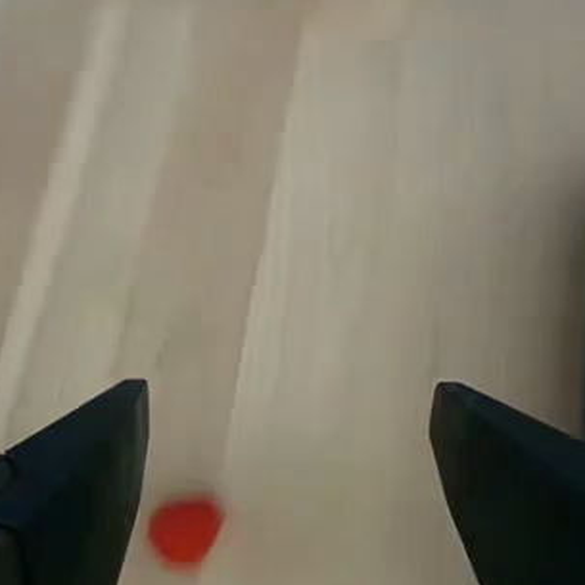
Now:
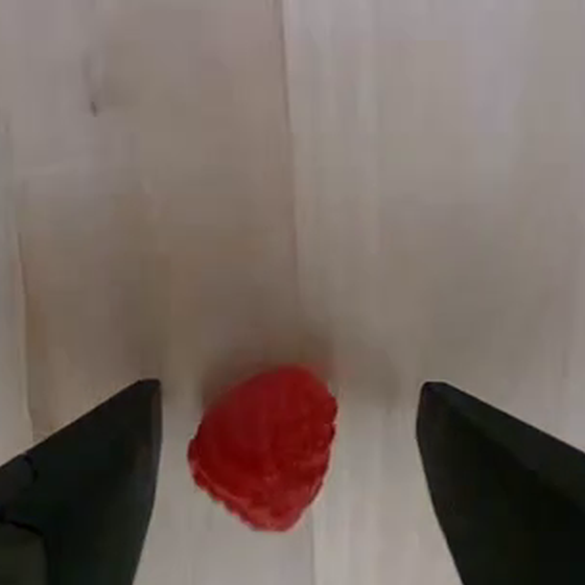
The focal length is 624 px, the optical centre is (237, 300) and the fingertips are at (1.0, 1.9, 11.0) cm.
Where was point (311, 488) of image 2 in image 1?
[208, 546]
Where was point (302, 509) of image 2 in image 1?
[203, 555]
